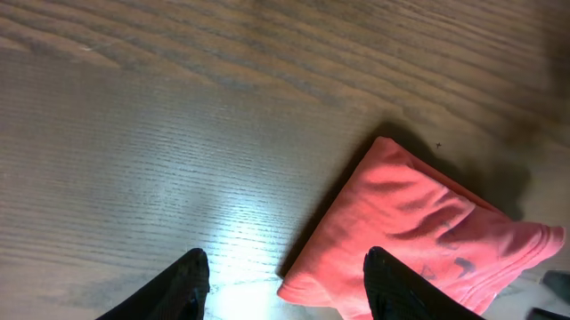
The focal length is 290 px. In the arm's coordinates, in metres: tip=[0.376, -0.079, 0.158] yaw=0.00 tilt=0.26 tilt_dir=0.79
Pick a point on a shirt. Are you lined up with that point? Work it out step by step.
Shirt: pixel (419, 232)
Going straight down, the gripper lands at: (251, 147)
Offset right in the image ≈ 0.132 m
Offset up in the image ≈ -0.063 m
Image right, in the arm's axes = (cos(yaw), sin(yaw)) = (cos(0.00), sin(0.00)) = (1.000, 0.000)
Image up, in the arm's axes = (-sin(yaw), cos(yaw)) = (0.000, 1.000)
Move = offset right * image right + offset up * image up = 0.132 * (1.000, 0.000) + (-0.063) * (0.000, 1.000) = (0.132, -0.063) m
Target = tip + move = (0.376, -0.079) + (0.132, -0.063) = (0.508, -0.142) m
Length of the move = sqrt(0.132^2 + (-0.063)^2) = 0.146 m
Lined up (within 0.02 m)? 0.146 >= 0.02, so no
